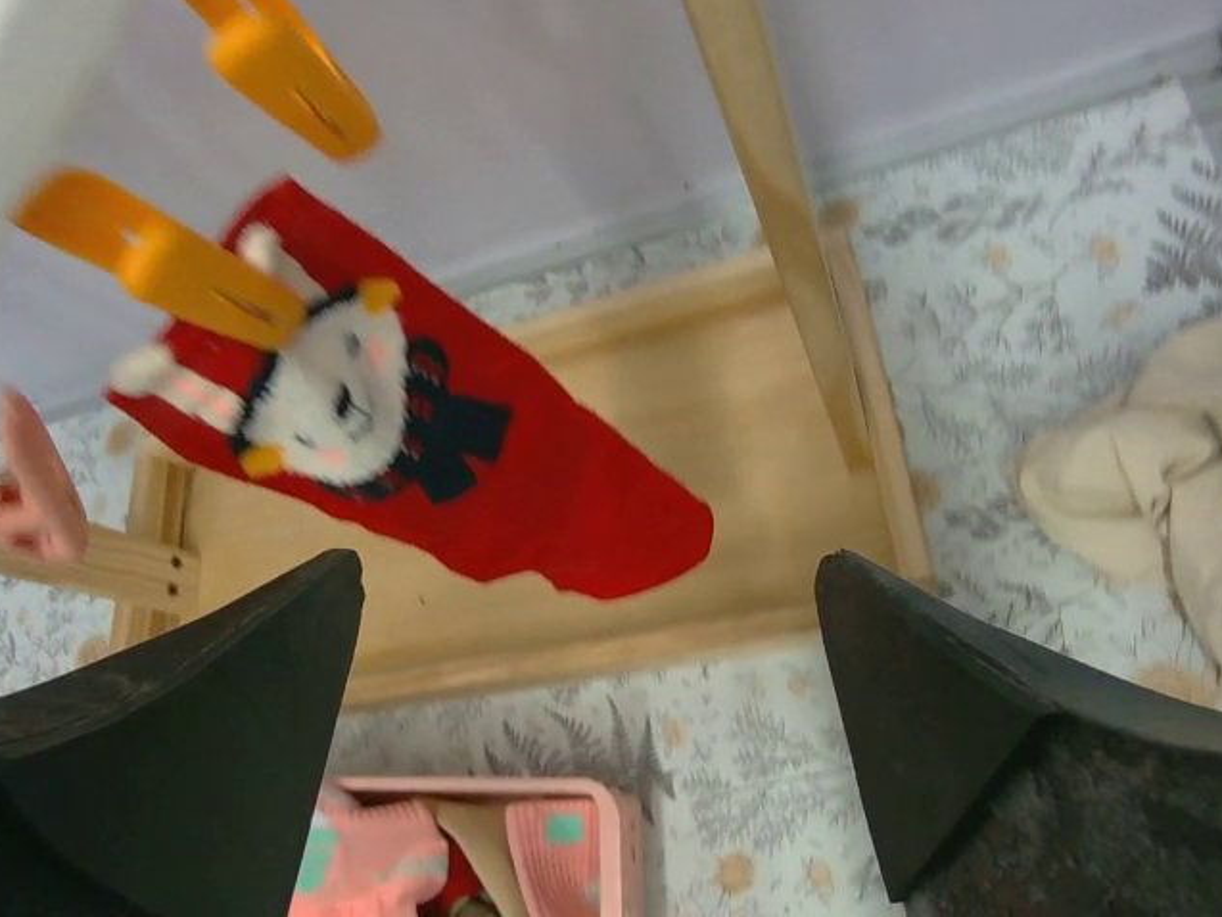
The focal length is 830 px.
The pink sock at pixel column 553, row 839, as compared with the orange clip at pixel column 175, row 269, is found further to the right in the image.
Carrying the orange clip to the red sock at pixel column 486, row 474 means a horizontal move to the right in the frame.
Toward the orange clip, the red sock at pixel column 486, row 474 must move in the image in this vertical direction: up.
